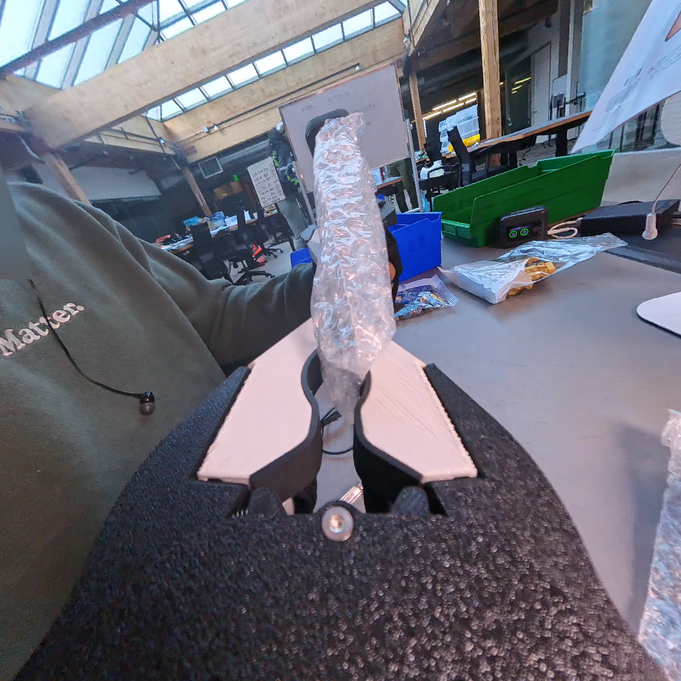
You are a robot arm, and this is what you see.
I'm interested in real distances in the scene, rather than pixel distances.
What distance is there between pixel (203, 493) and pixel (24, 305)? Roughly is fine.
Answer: 29 centimetres
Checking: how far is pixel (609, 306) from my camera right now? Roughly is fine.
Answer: 32 centimetres
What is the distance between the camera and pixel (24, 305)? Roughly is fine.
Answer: 23 centimetres
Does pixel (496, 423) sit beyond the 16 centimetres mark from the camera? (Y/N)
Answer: N
